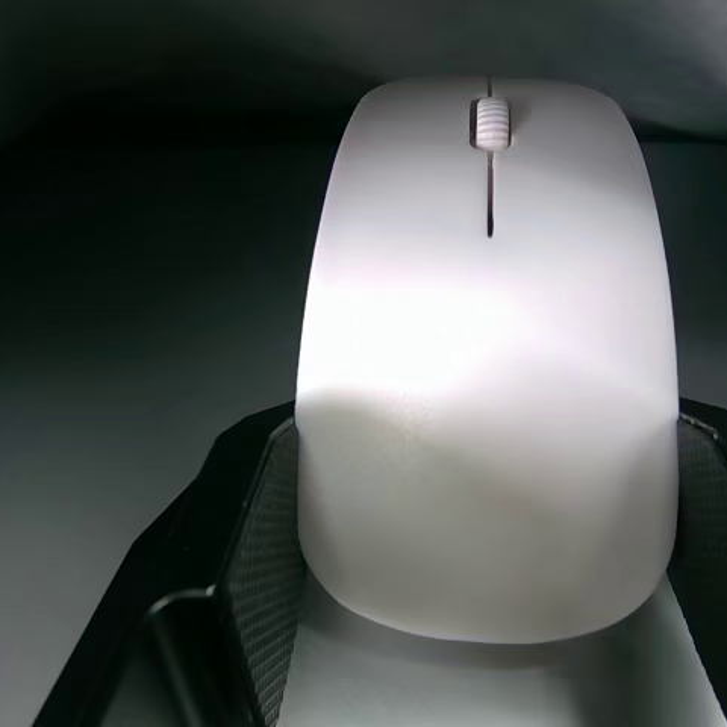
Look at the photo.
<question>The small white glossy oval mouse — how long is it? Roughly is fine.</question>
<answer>9 cm</answer>
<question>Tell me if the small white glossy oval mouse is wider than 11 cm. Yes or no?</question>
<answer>no</answer>
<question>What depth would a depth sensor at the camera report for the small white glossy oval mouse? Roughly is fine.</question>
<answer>8 cm</answer>
